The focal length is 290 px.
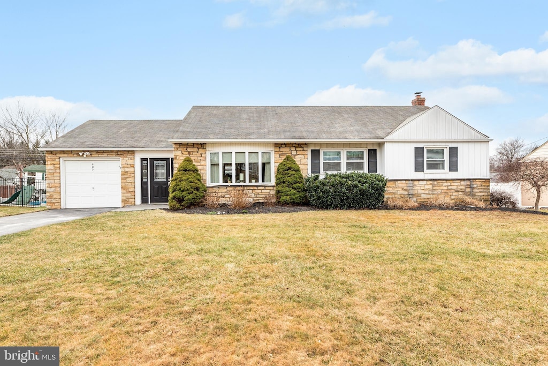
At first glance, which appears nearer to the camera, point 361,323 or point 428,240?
point 361,323

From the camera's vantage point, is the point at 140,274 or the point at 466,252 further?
the point at 466,252

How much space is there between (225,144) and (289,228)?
6.26 meters

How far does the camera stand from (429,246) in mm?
5523

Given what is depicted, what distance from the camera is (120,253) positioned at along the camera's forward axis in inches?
206

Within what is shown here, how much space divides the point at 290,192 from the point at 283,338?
922 centimetres

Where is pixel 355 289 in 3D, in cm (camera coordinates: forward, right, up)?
(362, 100, -131)

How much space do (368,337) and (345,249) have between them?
2929mm

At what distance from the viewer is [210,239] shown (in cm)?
630

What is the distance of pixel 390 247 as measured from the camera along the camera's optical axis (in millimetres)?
5496

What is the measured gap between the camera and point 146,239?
6.28m

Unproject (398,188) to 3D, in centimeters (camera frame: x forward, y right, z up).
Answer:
(1259, 538, -23)

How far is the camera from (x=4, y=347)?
8.00 feet

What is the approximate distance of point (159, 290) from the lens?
11.9 feet

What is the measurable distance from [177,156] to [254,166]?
10.6 ft

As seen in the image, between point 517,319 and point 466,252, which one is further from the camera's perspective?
point 466,252

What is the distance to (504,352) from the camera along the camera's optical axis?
2299 millimetres

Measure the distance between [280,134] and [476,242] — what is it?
8.38 m

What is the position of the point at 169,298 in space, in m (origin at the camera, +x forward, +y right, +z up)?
(3.39, -1.21, -1.34)

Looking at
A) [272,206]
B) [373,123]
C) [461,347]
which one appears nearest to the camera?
[461,347]

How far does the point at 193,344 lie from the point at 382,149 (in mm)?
12003

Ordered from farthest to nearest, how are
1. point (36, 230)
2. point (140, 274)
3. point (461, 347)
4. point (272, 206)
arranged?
point (272, 206), point (36, 230), point (140, 274), point (461, 347)

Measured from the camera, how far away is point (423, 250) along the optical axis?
5.27 metres
